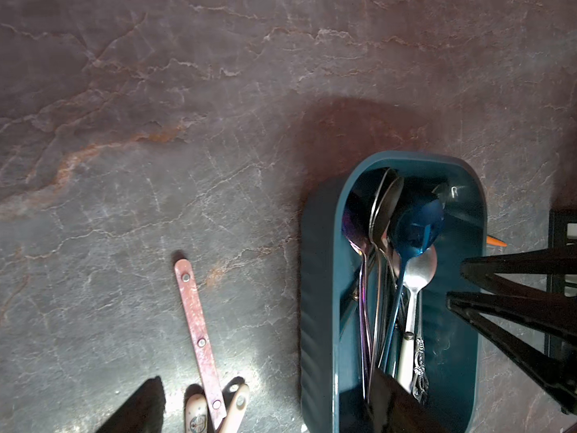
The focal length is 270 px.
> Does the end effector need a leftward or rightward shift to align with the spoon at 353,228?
right
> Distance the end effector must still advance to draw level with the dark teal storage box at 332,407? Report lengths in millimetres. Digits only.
48
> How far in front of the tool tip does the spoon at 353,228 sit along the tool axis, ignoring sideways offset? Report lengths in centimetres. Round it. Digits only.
15
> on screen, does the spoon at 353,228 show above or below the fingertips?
above
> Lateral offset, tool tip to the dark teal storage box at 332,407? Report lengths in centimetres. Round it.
4 to the right
